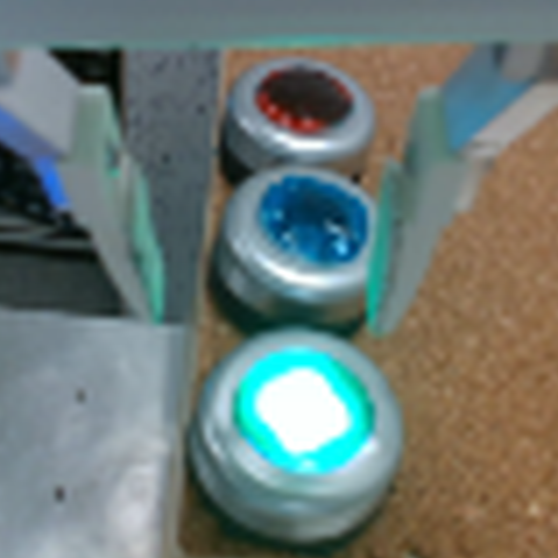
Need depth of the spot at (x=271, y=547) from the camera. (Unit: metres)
0.242 m.
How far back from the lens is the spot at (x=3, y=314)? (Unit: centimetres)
80.7 cm.
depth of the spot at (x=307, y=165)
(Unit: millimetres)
319 mm.
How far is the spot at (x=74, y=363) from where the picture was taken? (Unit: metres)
0.782 m.
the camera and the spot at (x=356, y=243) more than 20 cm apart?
Yes.
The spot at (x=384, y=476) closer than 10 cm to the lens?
No.
